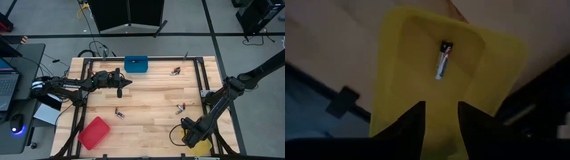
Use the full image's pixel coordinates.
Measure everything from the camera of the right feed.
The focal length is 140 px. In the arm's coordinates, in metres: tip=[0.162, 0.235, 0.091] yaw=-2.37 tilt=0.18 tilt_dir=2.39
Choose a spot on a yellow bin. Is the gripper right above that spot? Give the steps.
Yellow bin: at (418, 84)
Going straight down, the gripper lands at: (436, 58)
Offset right in the image: about -0.024 m
Offset up in the image: about -0.039 m
Image right, in the arm's axes = (cos(yaw), sin(yaw)) = (cos(-2.37), sin(-2.37)) = (-0.717, -0.697)
Image up, in the arm's axes = (-sin(yaw), cos(yaw)) = (0.697, -0.717)
Move = offset right * image right + offset up * image up = -0.024 * (-0.717, -0.697) + (-0.039) * (0.697, -0.717) = (-0.010, 0.045) m
Target = tip + move = (0.162, 0.235) + (-0.010, 0.045) = (0.152, 0.280) m
Distance to move = sqrt((-0.010)^2 + 0.045^2) = 0.046 m
Lined up (within 0.02 m)? 0.046 >= 0.02, so no
